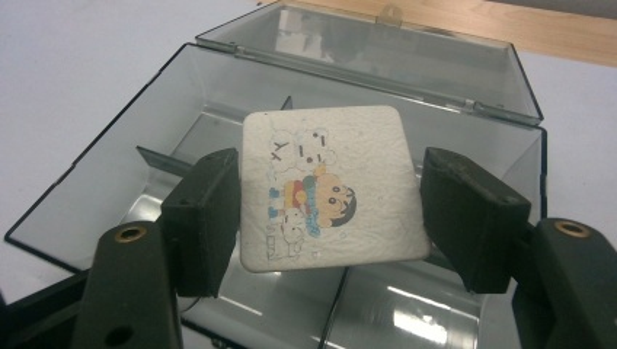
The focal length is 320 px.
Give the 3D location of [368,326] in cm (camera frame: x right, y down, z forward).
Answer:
(2.6, 6.5, 13.5)

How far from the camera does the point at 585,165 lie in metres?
0.178

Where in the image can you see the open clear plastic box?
(102, 170)

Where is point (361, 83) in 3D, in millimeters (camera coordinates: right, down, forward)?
(27, -45, 157)

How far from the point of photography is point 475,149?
16.0 centimetres

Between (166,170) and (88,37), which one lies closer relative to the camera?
(166,170)

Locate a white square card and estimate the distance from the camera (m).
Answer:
[331,188], 0.091 m

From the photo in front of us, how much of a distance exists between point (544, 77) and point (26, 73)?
0.374 meters

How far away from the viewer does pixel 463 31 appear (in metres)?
0.275

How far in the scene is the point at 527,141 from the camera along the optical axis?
0.461ft

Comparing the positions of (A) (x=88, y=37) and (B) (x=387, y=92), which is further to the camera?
(A) (x=88, y=37)

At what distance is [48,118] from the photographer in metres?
0.209

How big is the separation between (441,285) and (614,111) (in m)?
0.170

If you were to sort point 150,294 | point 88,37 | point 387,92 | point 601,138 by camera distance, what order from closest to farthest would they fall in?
point 150,294, point 387,92, point 601,138, point 88,37

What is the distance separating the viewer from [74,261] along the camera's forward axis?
0.439ft

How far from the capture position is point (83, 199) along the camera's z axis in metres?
0.138

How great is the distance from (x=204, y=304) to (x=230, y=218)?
0.268 feet

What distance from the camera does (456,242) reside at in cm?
7.7

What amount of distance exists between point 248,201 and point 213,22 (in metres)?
0.227
